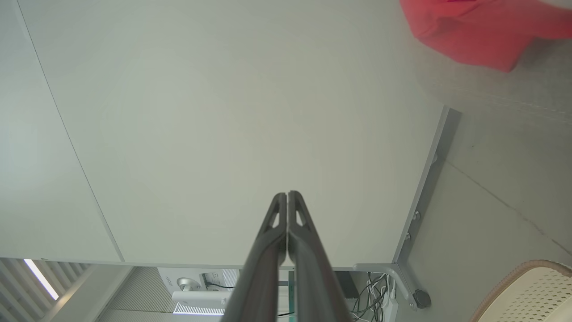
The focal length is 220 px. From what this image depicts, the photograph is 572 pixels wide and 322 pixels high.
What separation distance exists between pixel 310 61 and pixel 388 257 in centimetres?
81.9

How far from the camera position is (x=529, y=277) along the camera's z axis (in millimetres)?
339

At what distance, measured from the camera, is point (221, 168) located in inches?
29.12

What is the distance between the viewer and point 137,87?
0.622 meters

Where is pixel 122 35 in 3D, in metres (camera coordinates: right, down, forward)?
(-0.432, -0.381, 0.560)

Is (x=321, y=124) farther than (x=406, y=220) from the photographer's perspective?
No

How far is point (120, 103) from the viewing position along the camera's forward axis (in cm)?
64.3

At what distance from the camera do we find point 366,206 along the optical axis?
0.804m

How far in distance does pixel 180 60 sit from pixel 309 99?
37.0cm

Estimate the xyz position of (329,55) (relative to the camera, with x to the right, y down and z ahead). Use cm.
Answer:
(11.7, -33.2, 58.5)

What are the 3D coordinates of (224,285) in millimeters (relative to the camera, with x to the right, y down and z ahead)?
(-385, 662, 1357)

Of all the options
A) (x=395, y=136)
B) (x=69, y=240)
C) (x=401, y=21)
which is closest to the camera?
(x=401, y=21)

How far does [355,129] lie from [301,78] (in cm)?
22.4

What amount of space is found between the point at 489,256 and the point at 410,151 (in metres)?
0.353

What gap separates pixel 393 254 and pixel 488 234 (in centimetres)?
40.3

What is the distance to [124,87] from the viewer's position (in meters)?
0.621

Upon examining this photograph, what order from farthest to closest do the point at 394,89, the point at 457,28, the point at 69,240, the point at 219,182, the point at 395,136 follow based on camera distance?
the point at 69,240
the point at 219,182
the point at 395,136
the point at 394,89
the point at 457,28

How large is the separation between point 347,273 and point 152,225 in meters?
1.540

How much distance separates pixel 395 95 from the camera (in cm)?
62.9

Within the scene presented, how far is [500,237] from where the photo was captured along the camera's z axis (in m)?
0.526

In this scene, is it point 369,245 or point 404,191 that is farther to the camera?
point 369,245

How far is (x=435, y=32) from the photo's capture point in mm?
167

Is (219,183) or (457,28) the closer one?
(457,28)
